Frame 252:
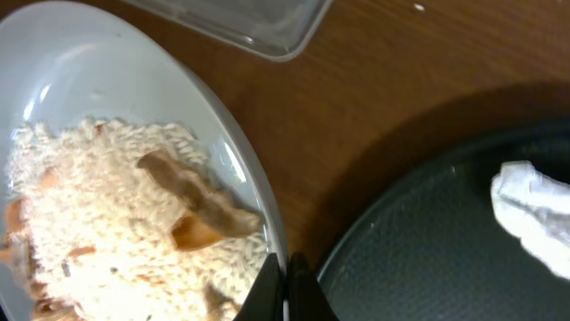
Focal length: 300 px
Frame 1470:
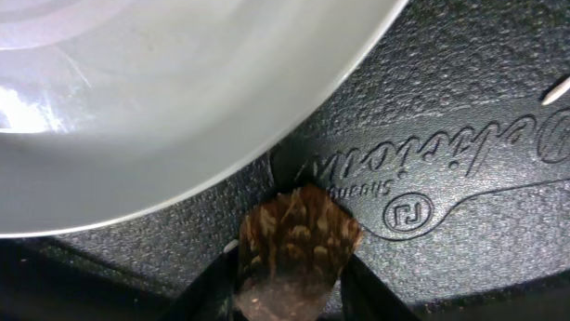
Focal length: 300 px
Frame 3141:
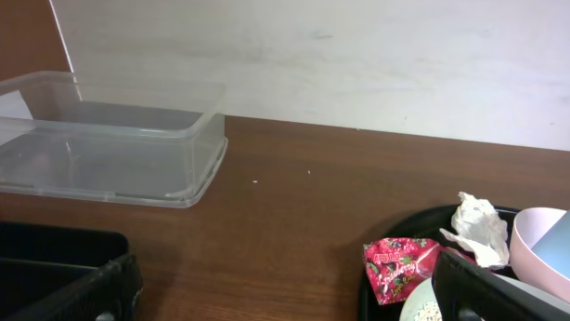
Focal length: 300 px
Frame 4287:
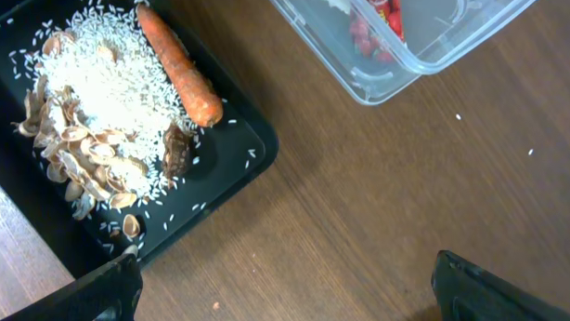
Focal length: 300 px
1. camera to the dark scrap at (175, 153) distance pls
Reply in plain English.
In this image, the depth of the dark scrap at (175, 153) is roughly 25.8 cm.
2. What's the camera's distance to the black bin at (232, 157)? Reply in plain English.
The depth of the black bin at (232, 157) is 28.0 cm.
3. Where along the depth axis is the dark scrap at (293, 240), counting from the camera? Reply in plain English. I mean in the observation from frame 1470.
The dark scrap at (293, 240) sits 7.9 cm from the camera.
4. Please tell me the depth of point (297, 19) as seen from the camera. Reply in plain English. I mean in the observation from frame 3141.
The depth of point (297, 19) is 54.8 cm.
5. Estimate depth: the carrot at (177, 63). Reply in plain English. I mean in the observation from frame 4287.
Along the camera's viewing axis, the carrot at (177, 63) is 26.1 cm out.
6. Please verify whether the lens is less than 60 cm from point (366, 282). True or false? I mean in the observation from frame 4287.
true
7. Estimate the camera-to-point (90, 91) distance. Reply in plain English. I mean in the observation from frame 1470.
Point (90, 91) appears at a camera distance of 7.5 cm.
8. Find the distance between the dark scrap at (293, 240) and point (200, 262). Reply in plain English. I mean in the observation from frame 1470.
Taking depth into account, the dark scrap at (293, 240) and point (200, 262) are 3.9 cm apart.
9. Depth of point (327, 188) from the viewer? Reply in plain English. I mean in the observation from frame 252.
In camera coordinates, point (327, 188) has a depth of 22.4 cm.
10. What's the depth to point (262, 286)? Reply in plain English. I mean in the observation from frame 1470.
Looking through the camera, point (262, 286) is about 7.9 cm away.
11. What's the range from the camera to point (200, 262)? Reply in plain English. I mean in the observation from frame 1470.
Point (200, 262) is at a depth of 10.0 cm.
